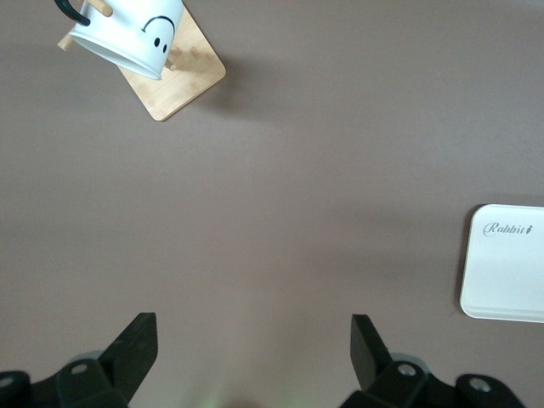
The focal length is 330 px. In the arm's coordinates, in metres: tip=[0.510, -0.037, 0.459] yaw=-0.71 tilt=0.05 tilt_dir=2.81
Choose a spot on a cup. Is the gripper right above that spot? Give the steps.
Cup: pixel (133, 38)
Spot straight below the gripper: (281, 214)
Gap right in the image ≈ -0.133 m
Gap up in the image ≈ 0.211 m
Image right, in the arm's axes = (cos(yaw), sin(yaw)) = (cos(-0.71), sin(-0.71)) = (0.758, -0.652)
Image up, in the arm's axes = (-sin(yaw), cos(yaw)) = (0.652, 0.758)
Move = gap right * image right + gap up * image up = -0.133 * (0.758, -0.652) + 0.211 * (0.652, 0.758) = (0.037, 0.247) m
Goal = tip + move = (0.510, -0.037) + (0.037, 0.247) = (0.547, 0.210) m
Length of the move = sqrt(0.037^2 + 0.247^2) = 0.250 m
Lined up (within 0.02 m)? 0.250 >= 0.02, so no
